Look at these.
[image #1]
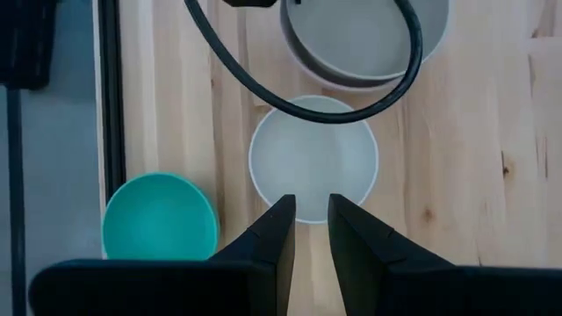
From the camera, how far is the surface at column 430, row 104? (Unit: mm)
Close to 391 mm.
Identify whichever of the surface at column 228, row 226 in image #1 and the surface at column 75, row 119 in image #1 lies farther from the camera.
Farther: the surface at column 75, row 119 in image #1
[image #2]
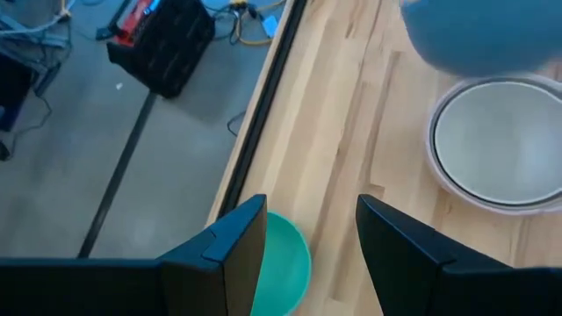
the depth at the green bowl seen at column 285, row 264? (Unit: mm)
I'd estimate 450 mm.
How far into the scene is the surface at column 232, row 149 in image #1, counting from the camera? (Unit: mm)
Around 417 mm.
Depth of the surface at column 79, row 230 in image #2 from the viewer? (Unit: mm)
Its depth is about 1637 mm.
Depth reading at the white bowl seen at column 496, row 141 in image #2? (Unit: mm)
383 mm from the camera.
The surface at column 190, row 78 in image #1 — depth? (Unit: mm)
Roughly 428 mm.
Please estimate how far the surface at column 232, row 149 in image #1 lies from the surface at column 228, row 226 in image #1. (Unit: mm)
Roughly 111 mm in a straight line.
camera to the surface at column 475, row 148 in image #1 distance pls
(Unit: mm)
It's 382 mm away.
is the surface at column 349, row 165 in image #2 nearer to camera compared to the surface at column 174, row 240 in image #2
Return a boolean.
true
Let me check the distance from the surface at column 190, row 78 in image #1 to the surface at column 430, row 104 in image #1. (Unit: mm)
I get 348 mm.
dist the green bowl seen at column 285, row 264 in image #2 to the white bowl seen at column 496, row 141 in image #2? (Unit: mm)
Estimated: 350 mm.
